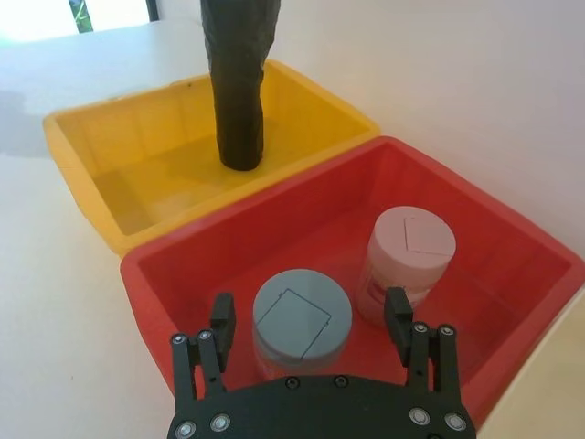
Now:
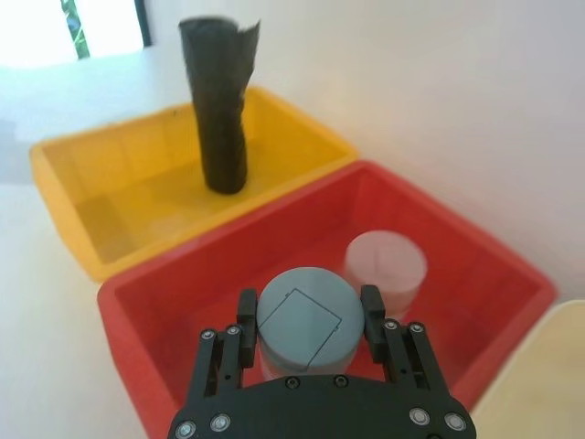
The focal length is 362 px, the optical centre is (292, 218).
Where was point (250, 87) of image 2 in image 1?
[268, 60]
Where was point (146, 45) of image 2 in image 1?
[153, 19]
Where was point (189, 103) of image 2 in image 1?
[205, 75]
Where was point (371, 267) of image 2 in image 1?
[401, 242]
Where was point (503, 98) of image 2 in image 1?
[535, 70]
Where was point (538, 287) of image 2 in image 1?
[570, 264]
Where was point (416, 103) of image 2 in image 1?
[440, 78]
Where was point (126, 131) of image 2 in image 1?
[140, 103]
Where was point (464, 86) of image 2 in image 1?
[493, 58]
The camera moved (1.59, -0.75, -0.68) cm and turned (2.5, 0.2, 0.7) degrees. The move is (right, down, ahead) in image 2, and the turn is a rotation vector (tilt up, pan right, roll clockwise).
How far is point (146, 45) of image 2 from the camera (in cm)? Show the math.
In image 1: (153, 19)
Lens distortion: small
Corrected for the turn = (153, 19) rotated by (-2.5, -0.2, -0.7) degrees = (152, 41)
Shift in x = 152 − 146 = 6 px, too small to triangulate
Depth ≈ 77.5 cm
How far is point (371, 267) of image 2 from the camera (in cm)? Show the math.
In image 1: (401, 242)
Lens distortion: small
Corrected for the turn = (401, 242) rotated by (-2.5, -0.2, -0.7) degrees = (400, 257)
Shift in x = 400 − 371 = 29 px
Pixels from centre = 400 − 292 = 108 px
Depth = (focal length × move right − pixels from centre × move ahead) ÷ shift = (362 × 1.59 − 108 × (-0.68)) ÷ 29 = (575.58 − (-73.44)) ÷ 29 = 649.02 ÷ 29 = 22.4 cm
